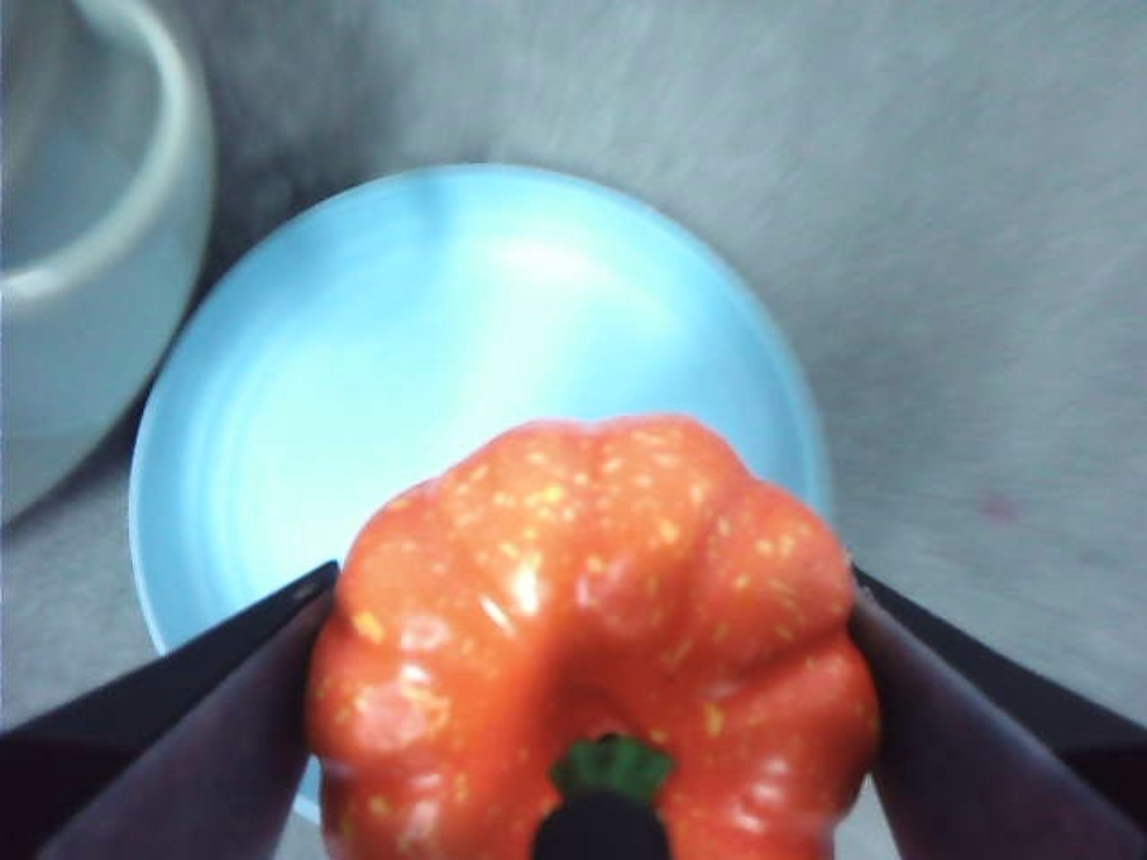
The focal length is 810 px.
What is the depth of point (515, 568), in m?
0.096
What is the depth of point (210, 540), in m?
0.247
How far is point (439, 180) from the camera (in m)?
0.254
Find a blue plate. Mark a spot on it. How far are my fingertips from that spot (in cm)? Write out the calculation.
Where the fingertips would meet: pixel (587, 583), depth ≈ 13.4 cm
Blue plate: pixel (443, 305), depth ≈ 27.0 cm
Forward = object depth − fingertip depth = 27.0 − 13.4 = 13.6 cm
Right of the fingertips ≈ -4.8 cm
Down from the fingertips ≈ -6.7 cm
Straight-line distance = √(forward² + right² + down²) = √(13.6² + (-4.8)² + (-6.7)²) = 15.9 cm
